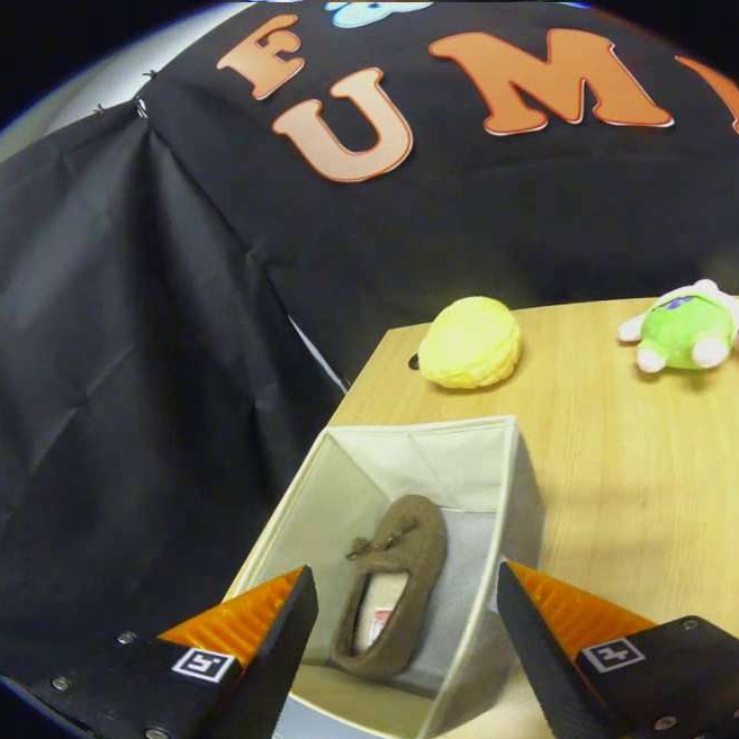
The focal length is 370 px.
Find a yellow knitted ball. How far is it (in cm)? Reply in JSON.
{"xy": [469, 350], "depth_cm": 49.2}
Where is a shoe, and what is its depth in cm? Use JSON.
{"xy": [405, 549], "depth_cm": 33.8}
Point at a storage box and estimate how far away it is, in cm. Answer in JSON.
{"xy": [460, 462], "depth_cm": 30.2}
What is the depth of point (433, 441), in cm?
29.1
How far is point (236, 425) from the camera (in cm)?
87.3
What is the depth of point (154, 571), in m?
0.650
